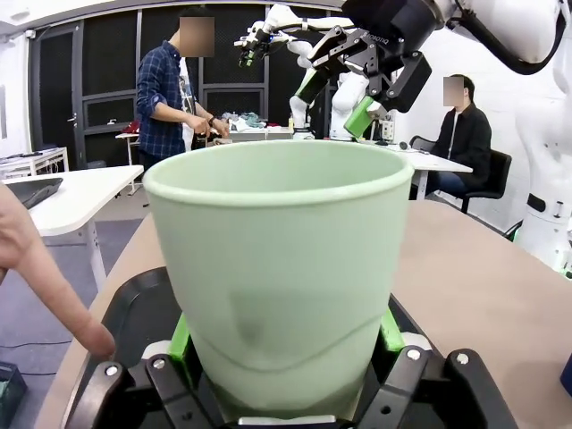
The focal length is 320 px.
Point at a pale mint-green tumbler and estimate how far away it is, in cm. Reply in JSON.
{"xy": [281, 232], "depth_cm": 6.7}
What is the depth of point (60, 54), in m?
3.531
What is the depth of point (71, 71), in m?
3.696
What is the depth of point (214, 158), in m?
0.128
